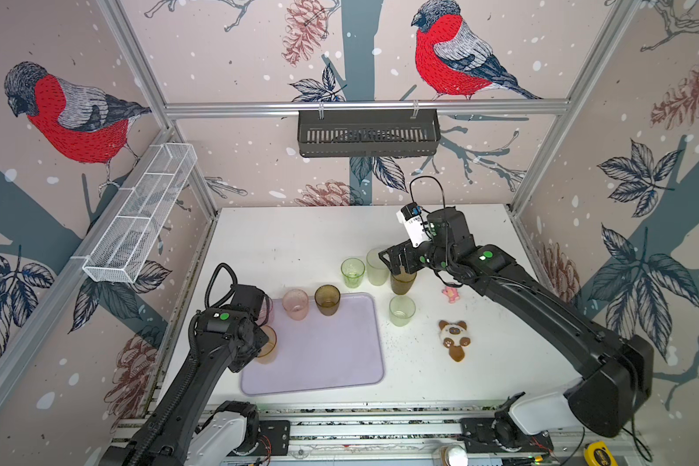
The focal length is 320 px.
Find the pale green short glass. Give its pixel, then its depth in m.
(401, 308), 0.941 m
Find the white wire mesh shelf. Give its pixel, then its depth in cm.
(128, 236), 74.4 cm
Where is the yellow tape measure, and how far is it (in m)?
(598, 456), 0.698 m
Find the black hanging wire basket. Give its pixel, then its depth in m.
(321, 133), 0.953 m
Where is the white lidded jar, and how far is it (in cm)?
(454, 459), 62.4 cm
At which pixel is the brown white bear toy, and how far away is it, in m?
(455, 336), 0.876 m
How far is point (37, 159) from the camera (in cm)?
59.4
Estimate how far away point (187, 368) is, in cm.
48.1
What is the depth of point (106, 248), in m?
0.693
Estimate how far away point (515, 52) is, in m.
0.855
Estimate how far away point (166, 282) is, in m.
0.984
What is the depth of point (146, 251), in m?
0.719
